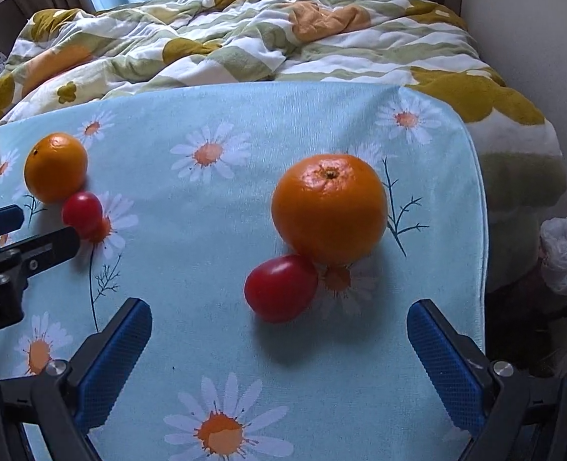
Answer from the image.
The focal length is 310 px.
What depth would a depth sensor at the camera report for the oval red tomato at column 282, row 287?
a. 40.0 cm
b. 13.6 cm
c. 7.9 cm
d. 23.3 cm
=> b. 13.6 cm
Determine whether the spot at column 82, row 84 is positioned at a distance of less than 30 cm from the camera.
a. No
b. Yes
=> a. No
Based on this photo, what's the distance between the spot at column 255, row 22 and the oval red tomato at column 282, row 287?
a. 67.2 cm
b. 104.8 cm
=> a. 67.2 cm
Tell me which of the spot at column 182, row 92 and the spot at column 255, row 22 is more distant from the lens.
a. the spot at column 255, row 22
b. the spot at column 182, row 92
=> a. the spot at column 255, row 22
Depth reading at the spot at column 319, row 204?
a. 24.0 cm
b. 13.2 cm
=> b. 13.2 cm
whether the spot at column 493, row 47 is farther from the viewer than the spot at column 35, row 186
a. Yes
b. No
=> a. Yes
